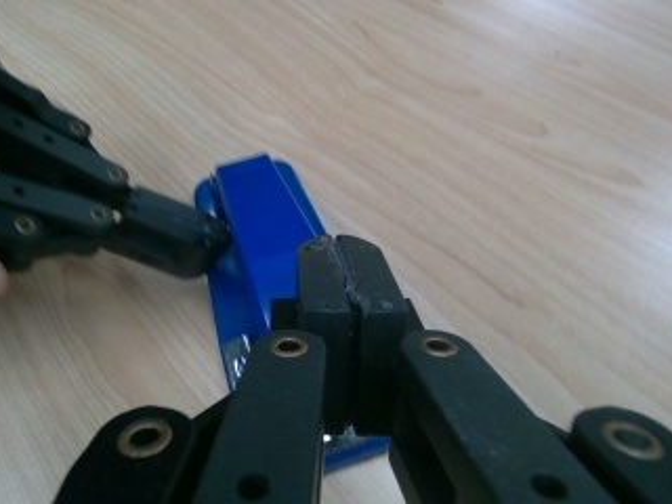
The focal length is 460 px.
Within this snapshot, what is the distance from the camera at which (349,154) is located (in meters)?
0.232

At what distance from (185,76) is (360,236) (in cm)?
15.3

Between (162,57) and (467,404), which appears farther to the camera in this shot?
(162,57)

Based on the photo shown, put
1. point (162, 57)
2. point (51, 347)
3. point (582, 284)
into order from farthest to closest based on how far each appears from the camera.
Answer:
point (162, 57)
point (582, 284)
point (51, 347)

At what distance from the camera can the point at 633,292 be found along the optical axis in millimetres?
192

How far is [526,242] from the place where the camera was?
20.5 centimetres

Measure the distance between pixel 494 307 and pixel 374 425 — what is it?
0.120 metres

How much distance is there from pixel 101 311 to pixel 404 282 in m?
0.125

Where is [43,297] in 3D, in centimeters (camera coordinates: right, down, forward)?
(-12.3, 1.9, 18.2)

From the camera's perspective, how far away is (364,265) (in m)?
0.091

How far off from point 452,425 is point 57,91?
0.292m

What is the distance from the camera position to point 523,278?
19.5 centimetres

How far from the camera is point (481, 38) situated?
0.290 metres

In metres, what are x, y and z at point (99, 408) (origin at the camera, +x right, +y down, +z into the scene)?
(-0.086, 0.057, 0.158)

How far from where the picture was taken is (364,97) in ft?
0.845

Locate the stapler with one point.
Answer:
(261, 215)

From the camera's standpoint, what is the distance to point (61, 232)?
5.34 inches
